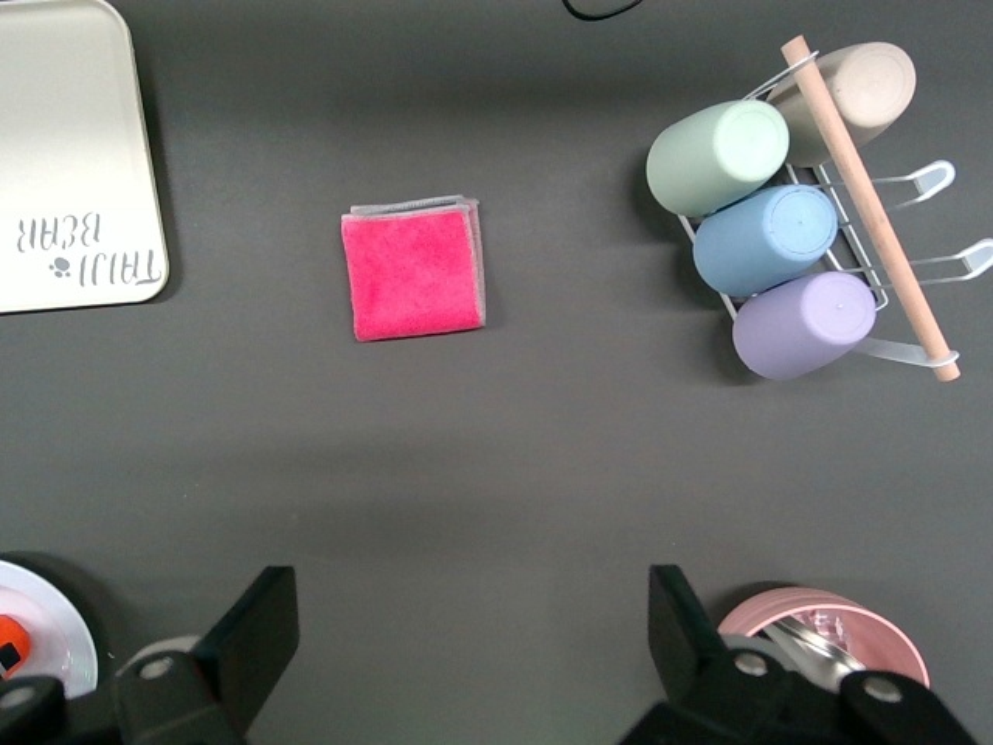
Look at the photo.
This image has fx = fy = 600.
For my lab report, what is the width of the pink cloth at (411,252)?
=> approximately 4.8 in
